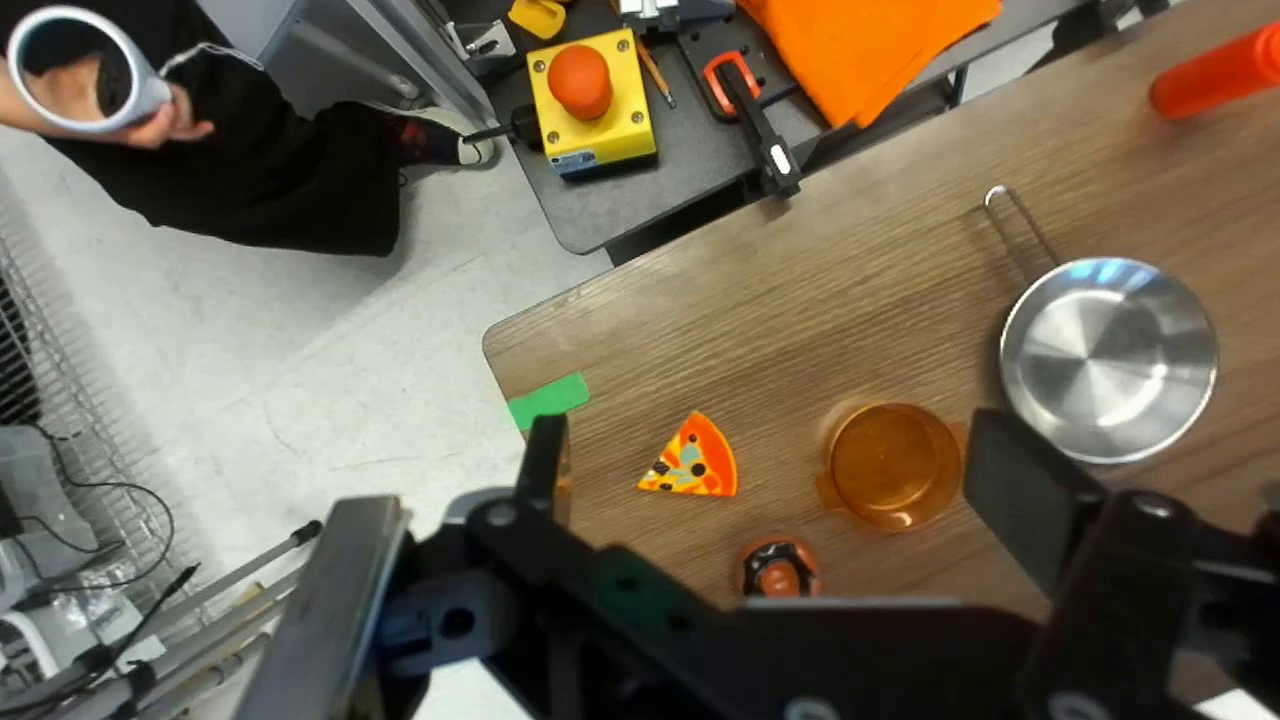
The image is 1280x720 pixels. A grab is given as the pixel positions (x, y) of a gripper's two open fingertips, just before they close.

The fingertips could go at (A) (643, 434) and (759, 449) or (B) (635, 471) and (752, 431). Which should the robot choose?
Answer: A

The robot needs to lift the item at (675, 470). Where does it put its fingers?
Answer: [[682, 503], [704, 398]]

